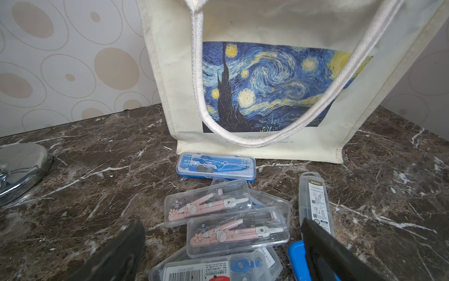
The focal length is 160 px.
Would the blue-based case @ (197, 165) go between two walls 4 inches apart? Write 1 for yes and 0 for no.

1

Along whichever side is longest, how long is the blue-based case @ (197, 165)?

approximately 6.1 inches

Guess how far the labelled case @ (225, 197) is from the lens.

approximately 9.8 inches

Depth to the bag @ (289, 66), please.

approximately 9.0 inches

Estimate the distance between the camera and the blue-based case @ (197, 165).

approximately 12.2 inches

